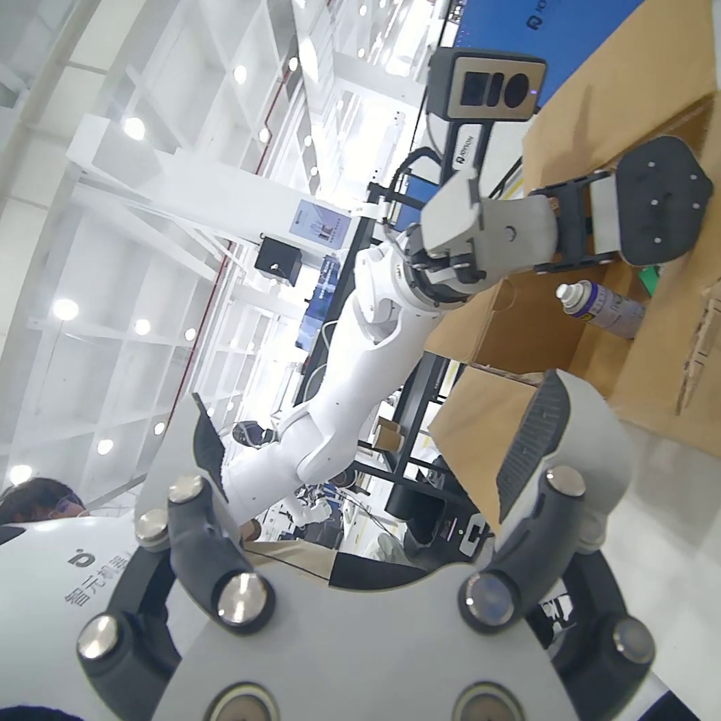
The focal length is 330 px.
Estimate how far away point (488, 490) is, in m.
0.289
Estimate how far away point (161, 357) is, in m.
4.833
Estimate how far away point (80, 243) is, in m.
3.181
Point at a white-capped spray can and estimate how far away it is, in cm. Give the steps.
Pixel: (597, 306)
Edges: (591, 324), (607, 288)
Size in the image = √((607 − 591)² + (324 − 288)²) = 39 px
Actual size ≈ 4.7 cm
Distance = focal length × actual size / size in the image = 330 × 4.7 / 39 = 39.8 cm
